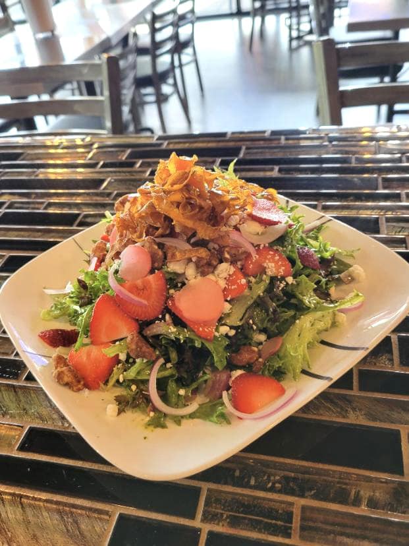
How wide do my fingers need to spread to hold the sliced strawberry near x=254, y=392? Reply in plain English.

The real-world width of the sliced strawberry near x=254, y=392 is close to 32 millimetres.

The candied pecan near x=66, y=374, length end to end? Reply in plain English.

The longest side of the candied pecan near x=66, y=374 is approximately 27 millimetres.

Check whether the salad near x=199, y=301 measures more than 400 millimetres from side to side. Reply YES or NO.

NO

